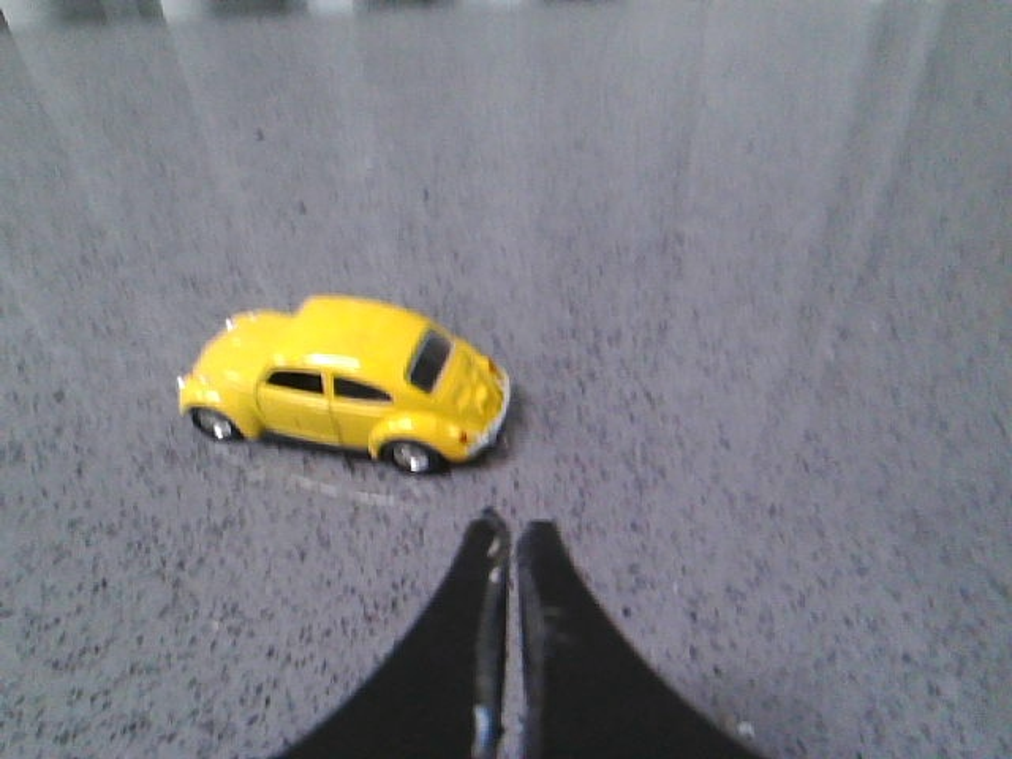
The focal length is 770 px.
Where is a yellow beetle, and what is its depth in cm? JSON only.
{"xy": [350, 372], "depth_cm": 23.5}
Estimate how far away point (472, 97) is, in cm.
47.0
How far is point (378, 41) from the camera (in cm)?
54.7
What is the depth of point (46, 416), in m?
0.277
